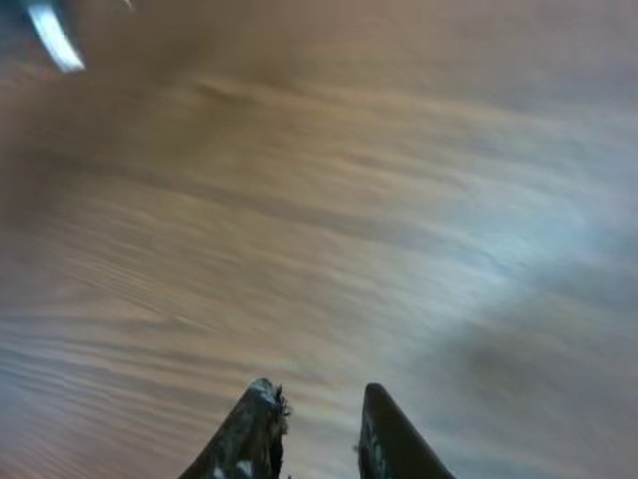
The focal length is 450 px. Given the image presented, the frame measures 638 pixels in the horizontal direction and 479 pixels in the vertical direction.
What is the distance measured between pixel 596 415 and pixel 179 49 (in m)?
0.329

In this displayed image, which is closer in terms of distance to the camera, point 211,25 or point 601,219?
point 601,219

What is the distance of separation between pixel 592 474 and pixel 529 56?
198mm

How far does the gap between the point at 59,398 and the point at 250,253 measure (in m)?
0.190

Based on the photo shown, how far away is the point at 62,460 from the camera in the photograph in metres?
0.324

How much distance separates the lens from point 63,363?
33.3 cm

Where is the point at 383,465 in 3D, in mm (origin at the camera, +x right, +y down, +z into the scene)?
(9, 33, 66)

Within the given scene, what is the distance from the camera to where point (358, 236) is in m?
0.251

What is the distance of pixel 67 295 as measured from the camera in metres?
0.337

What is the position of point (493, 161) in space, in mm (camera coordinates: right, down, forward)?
(88, -39, 226)

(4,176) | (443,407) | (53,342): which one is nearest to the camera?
(443,407)

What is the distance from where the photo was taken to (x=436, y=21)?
0.245 m

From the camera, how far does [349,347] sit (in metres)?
0.247

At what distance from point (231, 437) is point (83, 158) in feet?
1.097

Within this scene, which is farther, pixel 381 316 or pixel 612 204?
pixel 381 316

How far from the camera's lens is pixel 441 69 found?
241mm

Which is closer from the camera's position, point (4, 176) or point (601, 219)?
point (601, 219)

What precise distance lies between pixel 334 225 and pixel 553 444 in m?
0.152

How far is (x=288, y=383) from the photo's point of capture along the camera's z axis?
10.21 inches

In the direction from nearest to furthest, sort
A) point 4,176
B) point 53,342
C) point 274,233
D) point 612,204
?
point 612,204 < point 274,233 < point 53,342 < point 4,176

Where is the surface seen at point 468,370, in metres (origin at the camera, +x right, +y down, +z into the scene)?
(0.074, 0.065, 0.221)

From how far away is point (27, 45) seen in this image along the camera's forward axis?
1.269 feet

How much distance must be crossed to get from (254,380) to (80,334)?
0.487 ft
